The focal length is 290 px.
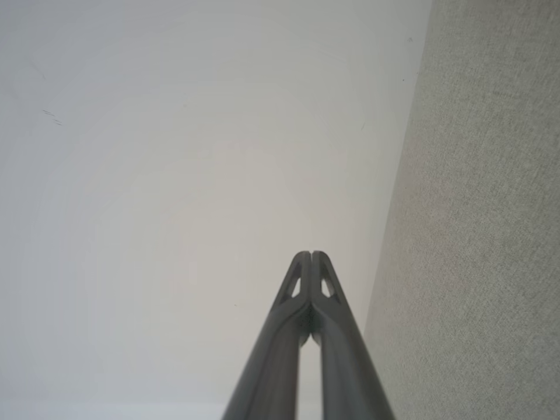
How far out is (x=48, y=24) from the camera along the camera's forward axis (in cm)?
42.0

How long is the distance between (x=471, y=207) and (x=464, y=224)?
0.043 ft

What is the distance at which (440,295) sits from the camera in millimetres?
214

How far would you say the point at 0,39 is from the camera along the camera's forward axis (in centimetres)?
42.9

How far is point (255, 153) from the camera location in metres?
0.508

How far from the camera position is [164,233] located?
1.716ft

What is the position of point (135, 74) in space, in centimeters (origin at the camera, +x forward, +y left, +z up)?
(43.9, 20.2, 19.0)

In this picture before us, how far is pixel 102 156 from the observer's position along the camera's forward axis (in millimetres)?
476

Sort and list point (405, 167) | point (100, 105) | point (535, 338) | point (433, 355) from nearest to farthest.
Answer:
point (535, 338) → point (433, 355) → point (405, 167) → point (100, 105)

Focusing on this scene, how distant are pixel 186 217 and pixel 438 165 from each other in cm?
41.0

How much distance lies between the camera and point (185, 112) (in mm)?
456

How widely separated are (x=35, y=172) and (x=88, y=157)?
3.64 inches

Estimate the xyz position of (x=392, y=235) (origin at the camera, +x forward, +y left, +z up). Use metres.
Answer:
(0.330, -0.134, -0.030)

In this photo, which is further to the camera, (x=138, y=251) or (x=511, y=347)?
(x=138, y=251)

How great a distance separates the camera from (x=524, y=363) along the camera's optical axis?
0.133m

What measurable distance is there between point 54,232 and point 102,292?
0.135 meters

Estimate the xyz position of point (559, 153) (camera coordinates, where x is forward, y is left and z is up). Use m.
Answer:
(0.122, -0.131, 0.027)

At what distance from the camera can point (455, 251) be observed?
0.197 metres

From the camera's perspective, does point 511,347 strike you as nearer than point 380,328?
Yes

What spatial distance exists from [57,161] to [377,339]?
0.547m

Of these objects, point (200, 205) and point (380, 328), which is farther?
point (200, 205)

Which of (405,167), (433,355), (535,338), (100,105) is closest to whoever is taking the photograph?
(535,338)

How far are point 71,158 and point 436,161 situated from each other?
0.510 metres
